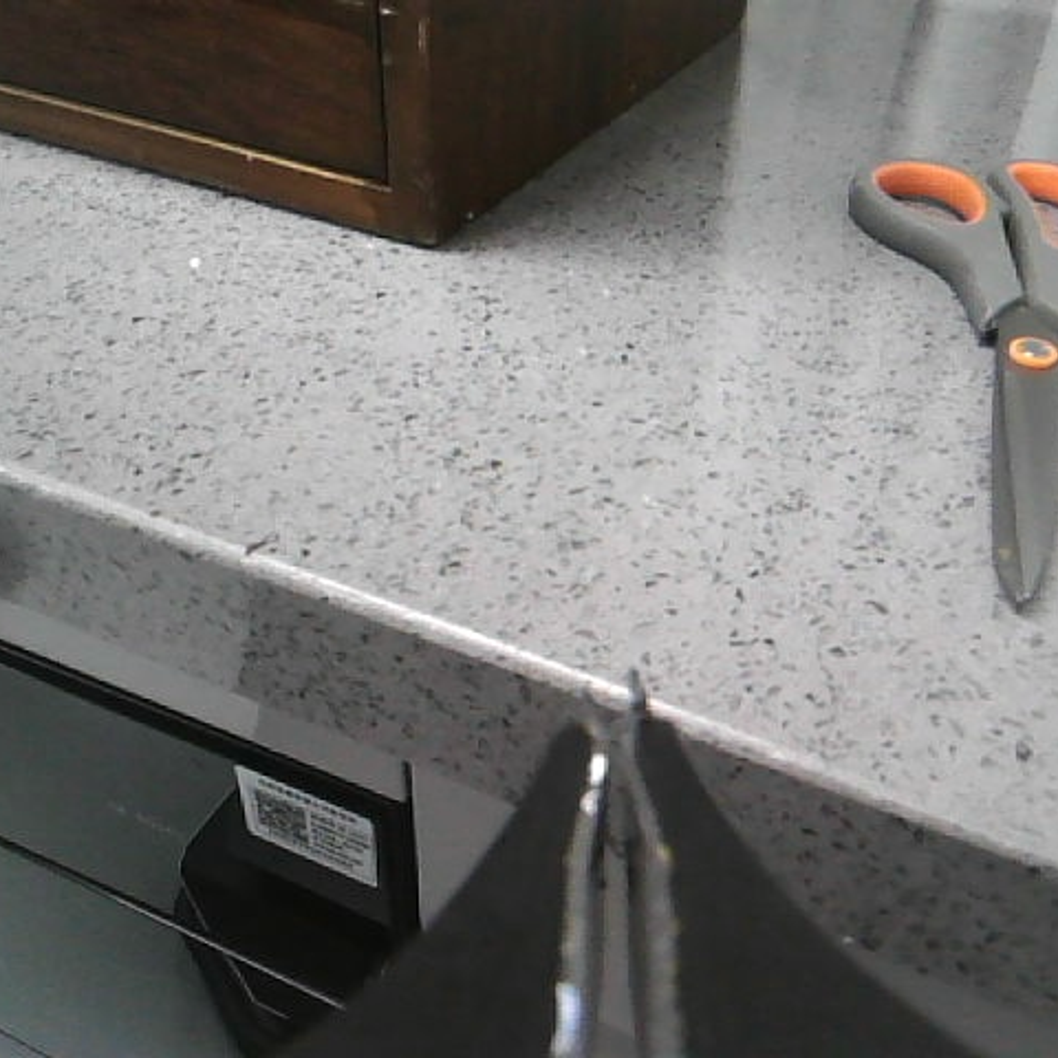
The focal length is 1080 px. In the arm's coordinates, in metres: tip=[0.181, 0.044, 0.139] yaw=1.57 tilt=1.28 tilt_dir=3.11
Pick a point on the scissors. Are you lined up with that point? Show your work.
Scissors: pixel (1023, 331)
Going straight down, the gripper lands at: (606, 989)
Gap right in the image ≈ 0.106 m
Gap up in the image ≈ 0.163 m
Image right, in the arm's axes = (cos(yaw), sin(yaw)) = (cos(1.57), sin(1.57)) = (0.001, 1.000)
Image up, in the arm's axes = (-sin(yaw), cos(yaw)) = (-1.000, 0.001)
Move = gap right × image right + gap up × image up = 0.106 × (0.001, 1.000) + 0.163 × (-1.000, 0.001) = (-0.163, 0.106) m
Target = tip + move = (0.181, 0.044) + (-0.163, 0.106) = (0.018, 0.150) m
Length of the move = √((-0.163)² + 0.106²) = 0.194 m
Lined up (within 0.02 m)? 0.194 ≥ 0.02, so no
